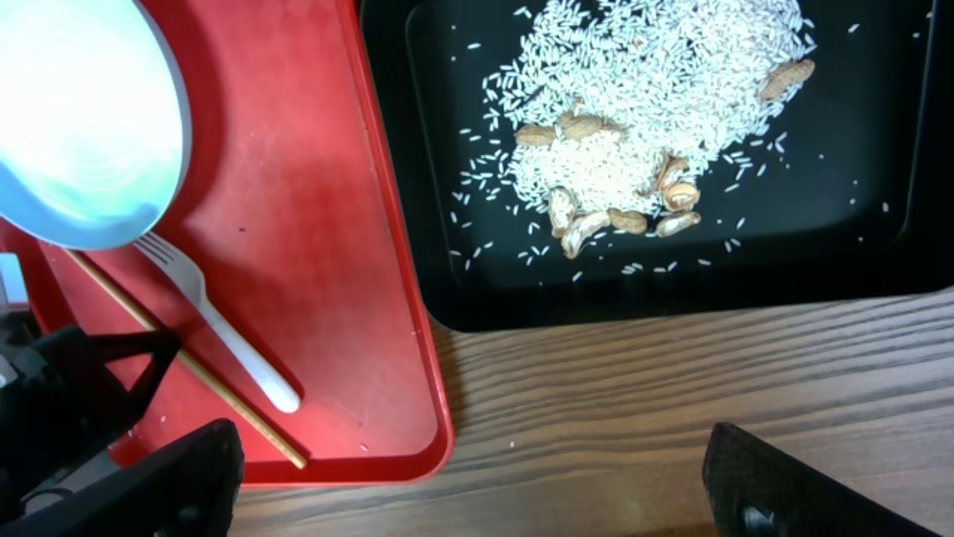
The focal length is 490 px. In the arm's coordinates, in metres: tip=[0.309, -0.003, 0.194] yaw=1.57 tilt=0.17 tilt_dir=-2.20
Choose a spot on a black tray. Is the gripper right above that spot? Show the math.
Black tray: at (829, 251)
Spot straight below the gripper: (520, 216)
Error right in the image ≈ 0.169 m
Error up in the image ≈ -0.011 m
Image right, in the arm's axes = (cos(yaw), sin(yaw)) = (cos(1.57), sin(1.57)) = (0.001, 1.000)
Image up, in the arm's axes = (-sin(yaw), cos(yaw)) = (-1.000, 0.001)
Move = error right × image right + error up × image up = 0.169 × (0.001, 1.000) + (-0.011) × (-1.000, 0.001) = (0.011, 0.169) m
New position = tip + move = (0.309, -0.003) + (0.011, 0.169) = (0.320, 0.166) m
Length of the move = √(0.011² + 0.169²) = 0.169 m
Lined up (within 0.02 m)? 0.169 ≥ 0.02, so no
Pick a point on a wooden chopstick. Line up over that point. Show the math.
Wooden chopstick: at (117, 293)
Spot straight below the gripper: (520, 216)
Error right in the image ≈ -0.290 m
Error up in the image ≈ -0.068 m
Image right, in the arm's axes = (cos(yaw), sin(yaw)) = (cos(1.57), sin(1.57)) = (0.001, 1.000)
Image up, in the arm's axes = (-sin(yaw), cos(yaw)) = (-1.000, 0.001)
Move = error right × image right + error up × image up = -0.290 × (0.001, 1.000) + (-0.068) × (-1.000, 0.001) = (0.068, -0.290) m
New position = tip + move = (0.309, -0.003) + (0.068, -0.290) = (0.377, -0.293) m
Length of the move = √(0.068² + (-0.290)²) = 0.298 m
Lined up before moving (within 0.02 m)? 0.298 ≥ 0.02, so no
